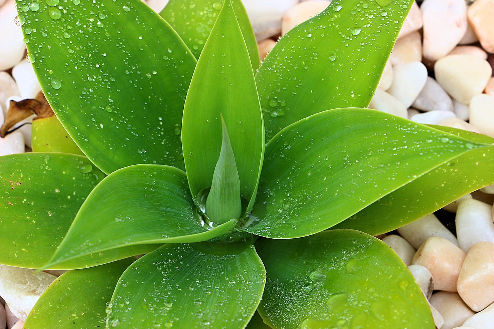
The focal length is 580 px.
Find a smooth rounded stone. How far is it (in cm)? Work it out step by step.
Position in the image: (425, 231)
Endpoints: (398, 231), (452, 233)
Span in the image = sqrt((452 - 398)^2 + (233 - 231)^2) = 54 px
Physical span ≈ 4.1 cm
Distance = focal length * physical span / span in the image = 580 * 4.1 / 54 = 44.0 cm
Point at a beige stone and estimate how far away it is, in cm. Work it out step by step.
Position in the image: (441, 262)
Endpoints: (427, 239), (456, 291)
Span in the image = sqrt((456 - 427)^2 + (291 - 239)^2) = 60 px
Physical span ≈ 4.2 cm
Distance = focal length * physical span / span in the image = 580 * 4.2 / 60 = 40.6 cm
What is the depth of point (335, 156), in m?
0.332
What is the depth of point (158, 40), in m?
0.382
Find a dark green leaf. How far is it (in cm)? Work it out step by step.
Position in the image: (137, 213)
Endpoints: (56, 249), (234, 221)
Span in the image = sqrt((234 - 56)^2 + (249 - 221)^2) = 180 px
Physical span ≈ 9.9 cm
Distance = focal length * physical span / span in the image = 580 * 9.9 / 180 = 31.9 cm
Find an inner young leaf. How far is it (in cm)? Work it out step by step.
Position in the image: (225, 184)
Endpoints: (222, 115), (222, 223)
Span in the image = 223 - 115 = 108 px
Physical span ≈ 6.4 cm
Distance = focal length * physical span / span in the image = 580 * 6.4 / 108 = 34.4 cm
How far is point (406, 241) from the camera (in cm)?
44.1
